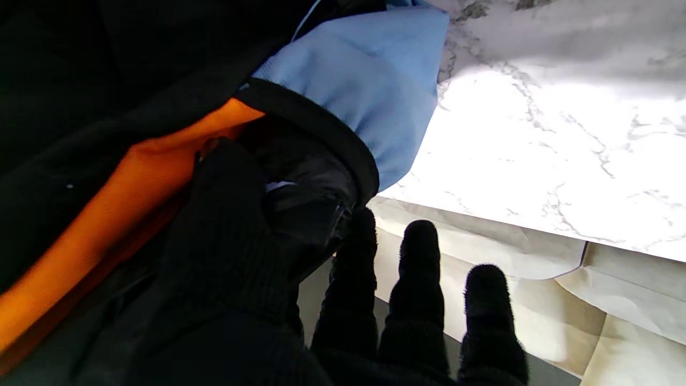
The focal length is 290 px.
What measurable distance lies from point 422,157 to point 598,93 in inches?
6.03

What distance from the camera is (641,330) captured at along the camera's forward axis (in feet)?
1.367

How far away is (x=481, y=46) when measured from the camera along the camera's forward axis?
6.27 inches

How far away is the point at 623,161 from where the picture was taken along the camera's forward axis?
0.620ft

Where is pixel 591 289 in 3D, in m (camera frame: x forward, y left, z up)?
(0.458, -0.404, -0.133)

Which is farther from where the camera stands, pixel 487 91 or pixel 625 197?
pixel 625 197

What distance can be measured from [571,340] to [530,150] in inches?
16.06

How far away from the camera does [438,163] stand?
293 millimetres

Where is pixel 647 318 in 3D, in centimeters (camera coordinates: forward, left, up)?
(41.5, -45.1, -16.4)

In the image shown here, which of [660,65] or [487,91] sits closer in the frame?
[660,65]

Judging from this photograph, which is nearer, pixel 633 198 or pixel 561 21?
pixel 561 21

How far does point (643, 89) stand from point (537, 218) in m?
0.192

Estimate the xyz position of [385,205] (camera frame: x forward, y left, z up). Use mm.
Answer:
(674, -111, 0)

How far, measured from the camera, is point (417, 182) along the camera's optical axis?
0.355 metres

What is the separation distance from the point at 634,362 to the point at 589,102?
465 millimetres

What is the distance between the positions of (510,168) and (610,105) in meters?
0.095

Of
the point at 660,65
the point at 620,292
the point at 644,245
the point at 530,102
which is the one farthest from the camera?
the point at 620,292

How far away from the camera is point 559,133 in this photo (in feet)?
0.629

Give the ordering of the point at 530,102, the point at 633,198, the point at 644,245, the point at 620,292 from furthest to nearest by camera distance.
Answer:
the point at 620,292 > the point at 644,245 > the point at 633,198 > the point at 530,102

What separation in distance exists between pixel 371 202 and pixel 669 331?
1.697 feet

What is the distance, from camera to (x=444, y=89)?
19.9 cm

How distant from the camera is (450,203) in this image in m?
0.370

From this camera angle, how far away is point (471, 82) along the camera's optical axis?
184 millimetres
